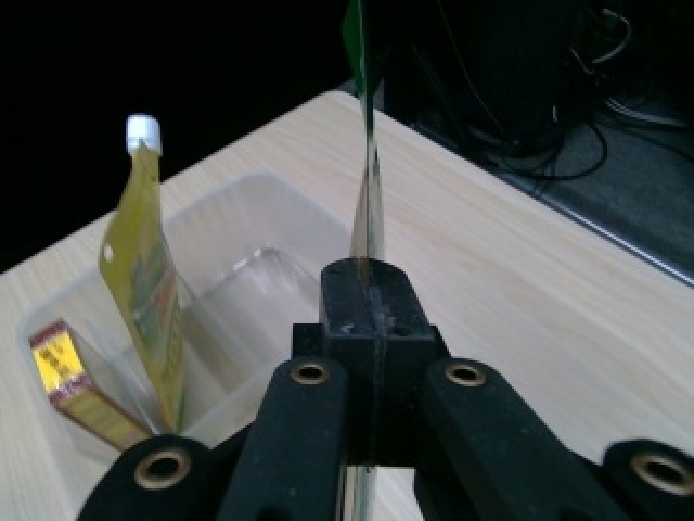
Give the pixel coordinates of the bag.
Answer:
(367, 163)

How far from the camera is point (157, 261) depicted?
0.28 meters

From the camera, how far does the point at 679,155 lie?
5.012ft

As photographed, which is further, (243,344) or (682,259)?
(682,259)

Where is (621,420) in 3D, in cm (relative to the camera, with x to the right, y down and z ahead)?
(19.6, 11.5, 35.2)

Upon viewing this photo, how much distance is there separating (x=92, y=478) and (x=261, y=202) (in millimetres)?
264

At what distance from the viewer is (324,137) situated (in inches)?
23.05

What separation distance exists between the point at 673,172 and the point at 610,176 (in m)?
0.18

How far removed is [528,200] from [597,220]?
1.04 metres

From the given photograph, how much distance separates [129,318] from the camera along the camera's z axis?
235 millimetres

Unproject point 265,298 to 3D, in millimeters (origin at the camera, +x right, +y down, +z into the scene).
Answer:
(-77, 36, 438)

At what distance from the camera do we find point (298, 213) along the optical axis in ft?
1.35

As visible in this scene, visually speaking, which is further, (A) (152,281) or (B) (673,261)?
(B) (673,261)

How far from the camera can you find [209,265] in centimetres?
43.7

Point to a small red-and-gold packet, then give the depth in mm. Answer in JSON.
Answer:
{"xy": [74, 385], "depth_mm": 255}

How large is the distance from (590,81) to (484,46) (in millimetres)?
383

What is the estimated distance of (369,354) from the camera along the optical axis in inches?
3.05

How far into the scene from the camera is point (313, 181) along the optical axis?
53.8 centimetres
